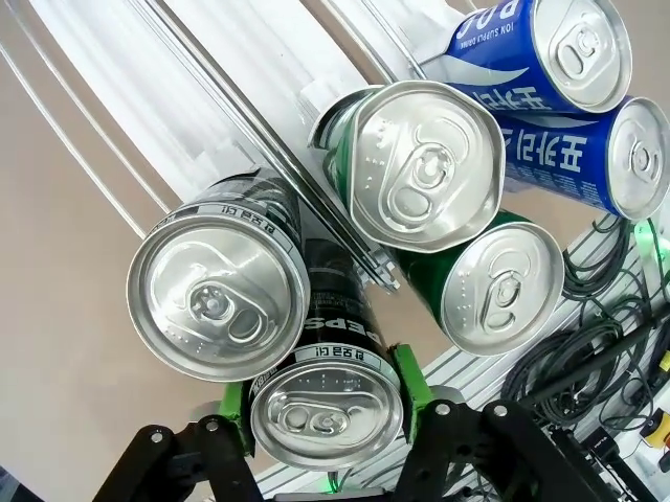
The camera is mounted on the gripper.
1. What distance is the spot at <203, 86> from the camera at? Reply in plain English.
The z-distance from the camera to the spot at <203, 86> is 20.7 cm.
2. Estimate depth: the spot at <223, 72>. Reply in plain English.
The z-distance from the camera to the spot at <223, 72> is 20.6 cm.
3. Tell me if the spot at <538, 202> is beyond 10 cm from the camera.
Yes
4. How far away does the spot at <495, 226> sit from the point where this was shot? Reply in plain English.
From where the picture was taken, the spot at <495, 226> is about 11.3 cm away.
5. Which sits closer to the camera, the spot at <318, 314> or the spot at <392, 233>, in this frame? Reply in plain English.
Comparing the spot at <318, 314> and the spot at <392, 233>, the smaller distance from the camera belongs to the spot at <392, 233>.
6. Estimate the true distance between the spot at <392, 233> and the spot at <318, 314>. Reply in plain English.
Straight-line distance, the spot at <392, 233> to the spot at <318, 314>: 5.1 cm.
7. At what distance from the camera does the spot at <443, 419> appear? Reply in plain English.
The spot at <443, 419> appears at a camera distance of 10.3 cm.
